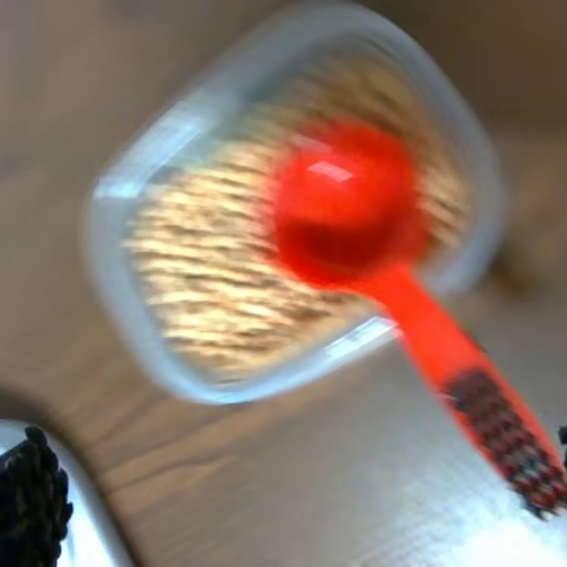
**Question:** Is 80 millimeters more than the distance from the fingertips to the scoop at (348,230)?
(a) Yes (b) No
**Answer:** b

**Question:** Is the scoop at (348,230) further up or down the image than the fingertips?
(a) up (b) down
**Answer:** a

